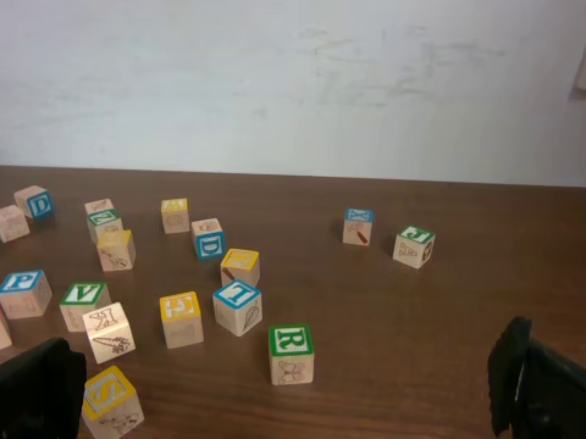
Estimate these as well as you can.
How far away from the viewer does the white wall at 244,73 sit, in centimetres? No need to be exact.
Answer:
Approx. 57 cm
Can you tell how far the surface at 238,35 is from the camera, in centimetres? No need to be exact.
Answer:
Approx. 54 cm
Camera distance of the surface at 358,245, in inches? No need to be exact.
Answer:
Approx. 18 in
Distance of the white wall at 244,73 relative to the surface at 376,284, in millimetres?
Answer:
Approx. 357 mm
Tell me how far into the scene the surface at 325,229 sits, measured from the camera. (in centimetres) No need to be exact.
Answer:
Approx. 49 cm
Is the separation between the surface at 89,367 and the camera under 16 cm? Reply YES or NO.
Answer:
NO
